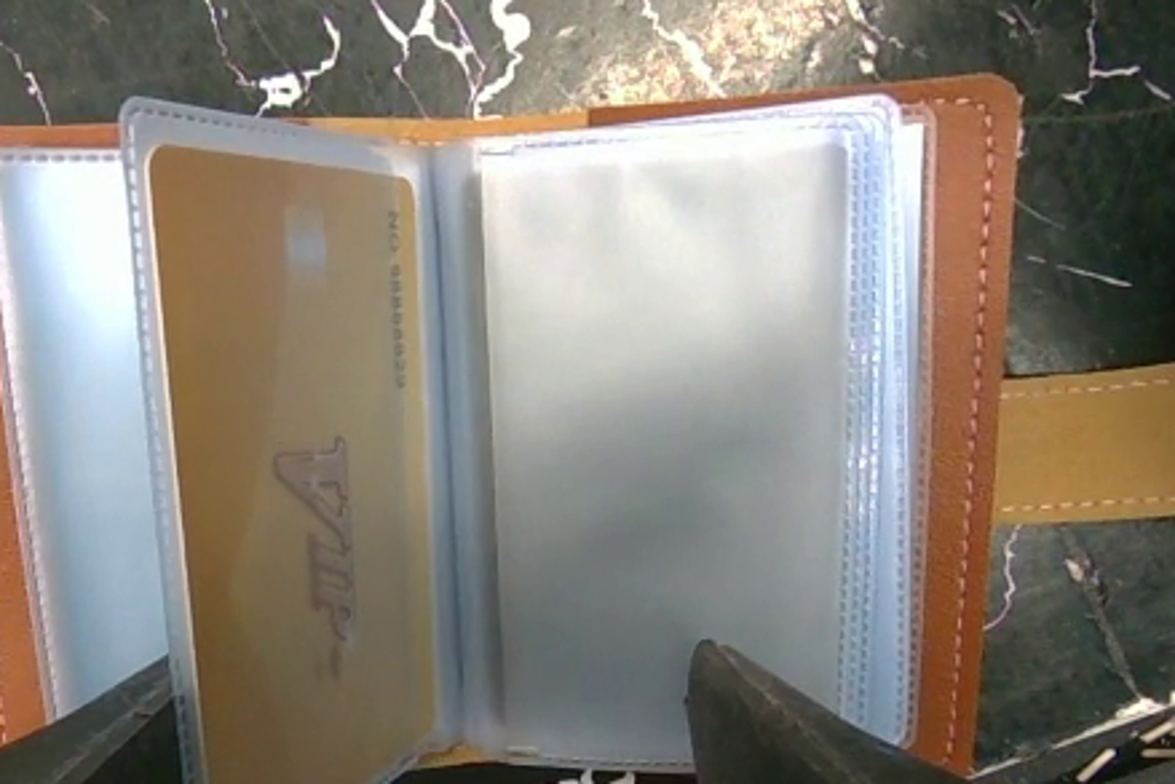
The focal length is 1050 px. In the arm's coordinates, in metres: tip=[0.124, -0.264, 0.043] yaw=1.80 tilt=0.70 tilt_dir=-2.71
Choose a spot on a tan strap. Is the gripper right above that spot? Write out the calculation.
Tan strap: at (1157, 440)
Going straight down, the gripper lands at: (476, 643)
Error right in the image ≈ 0.096 m
Error up in the image ≈ 0.033 m
Image right, in the arm's axes = (cos(yaw), sin(yaw)) = (cos(1.80), sin(1.80)) = (-0.227, 0.974)
Image up, in the arm's axes = (-sin(yaw), cos(yaw)) = (-0.974, -0.227)
Move = error right × image right + error up × image up = 0.096 × (-0.227, 0.974) + 0.033 × (-0.974, -0.227) = (-0.054, 0.086) m
New position = tip + move = (0.124, -0.264) + (-0.054, 0.086) = (0.070, -0.178) m
Distance to move = √((-0.054)² + 0.086²) = 0.102 m
Lined up (within 0.02 m)? 0.102 ≥ 0.02, so no
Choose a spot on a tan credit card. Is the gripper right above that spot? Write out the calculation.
Tan credit card: at (285, 258)
Going straight down, the gripper lands at: (476, 643)
Error right in the image ≈ -0.018 m
Error up in the image ≈ 0.055 m
Image right, in the arm's axes = (cos(yaw), sin(yaw)) = (cos(1.80), sin(1.80)) = (-0.227, 0.974)
Image up, in the arm's axes = (-sin(yaw), cos(yaw)) = (-0.974, -0.227)
Move = error right × image right + error up × image up = -0.018 × (-0.227, 0.974) + 0.055 × (-0.974, -0.227) = (-0.049, -0.030) m
New position = tip + move = (0.124, -0.264) + (-0.049, -0.030) = (0.075, -0.294) m
Distance to move = √((-0.049)² + (-0.030)²) = 0.057 m
Lined up (within 0.02 m)? 0.057 ≥ 0.02, so no
